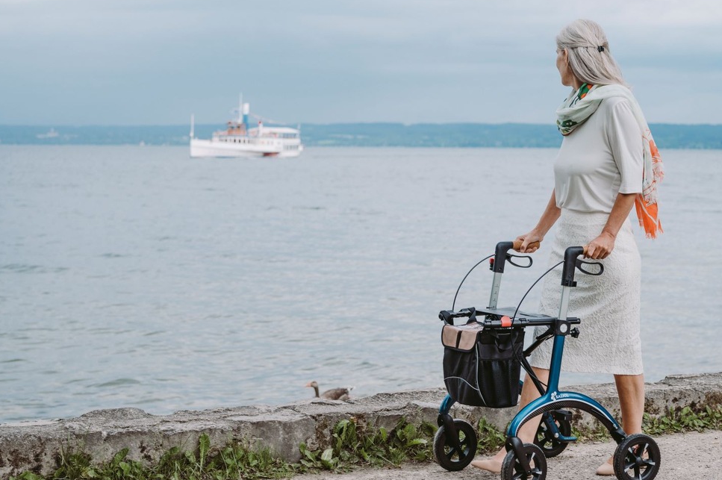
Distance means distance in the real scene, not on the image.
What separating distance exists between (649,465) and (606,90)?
1.71 meters

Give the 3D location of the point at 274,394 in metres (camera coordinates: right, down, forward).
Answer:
(-1.00, 1.79, 11.82)

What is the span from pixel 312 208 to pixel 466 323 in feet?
149

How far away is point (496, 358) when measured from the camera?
424 cm

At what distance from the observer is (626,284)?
450 centimetres

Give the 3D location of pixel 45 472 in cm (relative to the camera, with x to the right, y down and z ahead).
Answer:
(-144, 106, 467)

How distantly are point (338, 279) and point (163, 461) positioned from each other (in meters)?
17.7

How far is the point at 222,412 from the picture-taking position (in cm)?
535

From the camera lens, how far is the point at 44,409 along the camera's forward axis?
37.0 ft

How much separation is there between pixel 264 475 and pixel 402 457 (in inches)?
27.4

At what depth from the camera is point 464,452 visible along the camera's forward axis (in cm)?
489

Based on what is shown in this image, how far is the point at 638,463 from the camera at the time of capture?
4.56m

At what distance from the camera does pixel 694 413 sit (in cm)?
580

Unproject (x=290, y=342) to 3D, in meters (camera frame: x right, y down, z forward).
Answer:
(-1.03, 1.50, 14.96)

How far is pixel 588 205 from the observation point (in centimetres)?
448

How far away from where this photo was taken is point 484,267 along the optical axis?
960 inches

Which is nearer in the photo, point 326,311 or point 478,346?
point 478,346

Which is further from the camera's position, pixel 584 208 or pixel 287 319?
pixel 287 319

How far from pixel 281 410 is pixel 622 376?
177 cm

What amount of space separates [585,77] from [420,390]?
2324 mm
